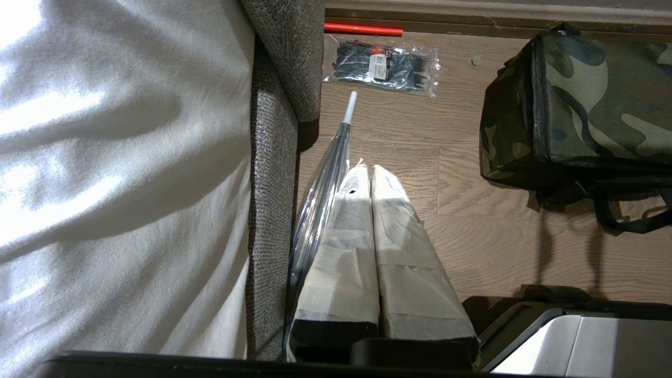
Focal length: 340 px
Please identify which of the spot at column 431, row 61 and the spot at column 149, row 51 is nearest the camera.
A: the spot at column 149, row 51
B: the spot at column 431, row 61
Answer: A
From the camera's point of view, is the spot at column 506, row 81 more than 40 cm away?
A: No
B: Yes
Answer: B
Need depth of the spot at column 345, row 153 from the camera.
A: 127.4 cm
B: 66.6 cm
Answer: B
